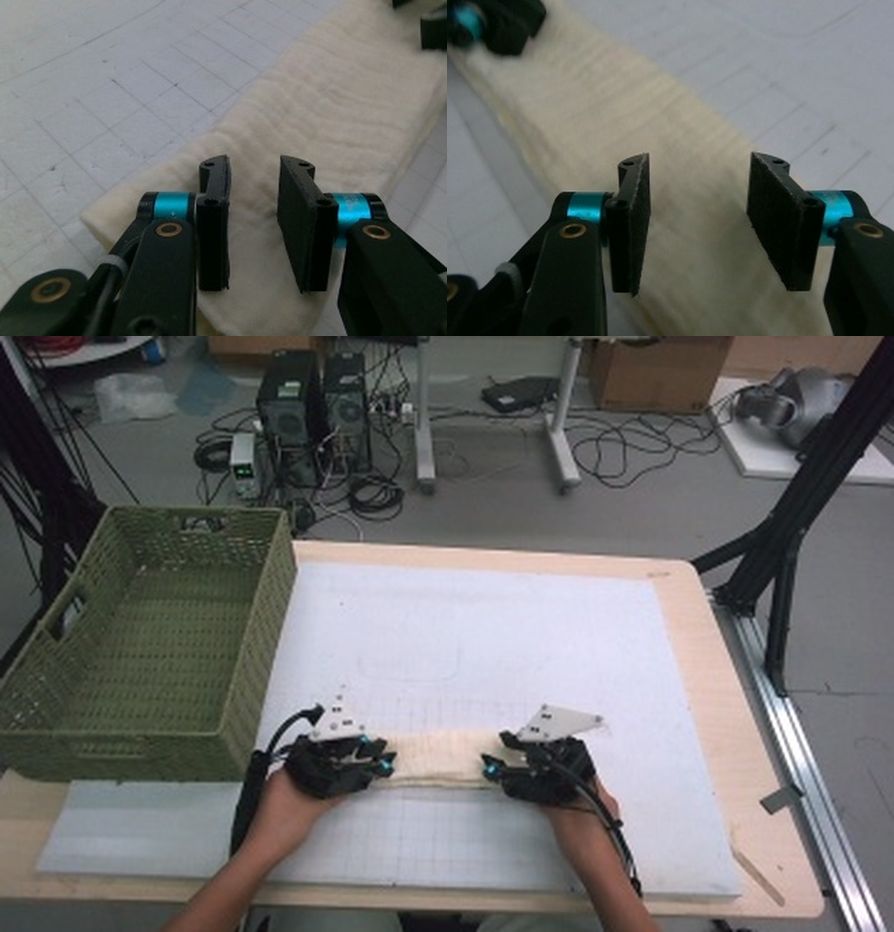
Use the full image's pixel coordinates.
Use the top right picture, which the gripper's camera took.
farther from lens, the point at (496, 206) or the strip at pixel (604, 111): the strip at pixel (604, 111)
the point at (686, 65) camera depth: 17.5 centimeters
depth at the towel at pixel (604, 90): 16.0 centimeters
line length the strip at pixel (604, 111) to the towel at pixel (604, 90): 1.5 centimeters
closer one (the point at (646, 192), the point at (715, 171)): the point at (646, 192)
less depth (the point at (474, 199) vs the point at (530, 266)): the point at (530, 266)
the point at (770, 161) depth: 9.3 centimeters
